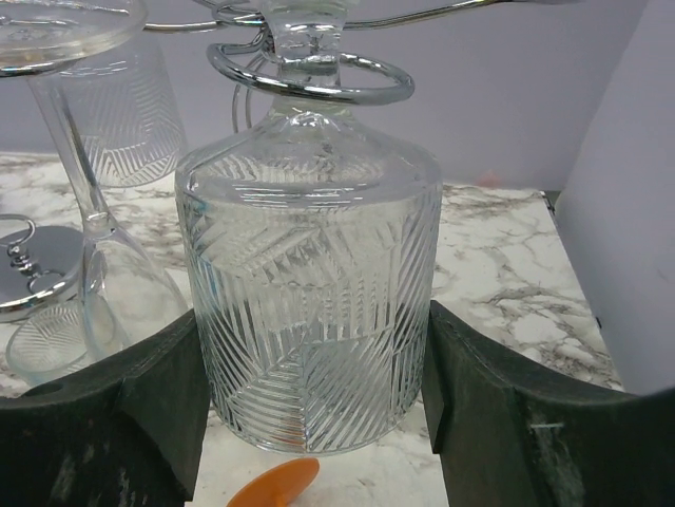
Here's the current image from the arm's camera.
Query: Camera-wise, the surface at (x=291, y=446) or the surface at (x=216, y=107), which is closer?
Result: the surface at (x=291, y=446)
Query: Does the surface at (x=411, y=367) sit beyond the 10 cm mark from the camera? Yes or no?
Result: yes
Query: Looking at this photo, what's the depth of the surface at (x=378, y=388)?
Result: 11.0 cm
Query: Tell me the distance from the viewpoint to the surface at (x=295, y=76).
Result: 9.1 cm
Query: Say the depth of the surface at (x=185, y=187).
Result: 9.5 cm
